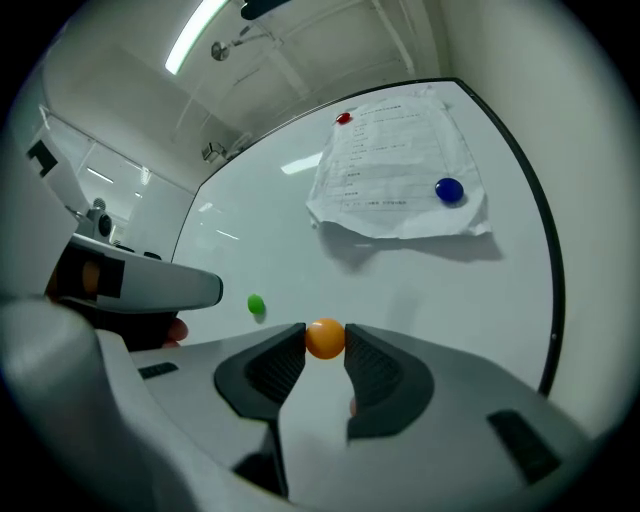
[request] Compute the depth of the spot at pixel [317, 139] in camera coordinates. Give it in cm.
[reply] 25.7 centimetres
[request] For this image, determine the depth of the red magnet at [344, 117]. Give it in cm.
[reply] 23.4 centimetres
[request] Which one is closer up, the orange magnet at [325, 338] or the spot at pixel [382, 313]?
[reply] The orange magnet at [325, 338]
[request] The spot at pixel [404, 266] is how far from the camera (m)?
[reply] 0.131 metres
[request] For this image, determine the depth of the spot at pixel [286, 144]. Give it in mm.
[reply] 312 millimetres
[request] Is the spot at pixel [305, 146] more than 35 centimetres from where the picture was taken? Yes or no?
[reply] No
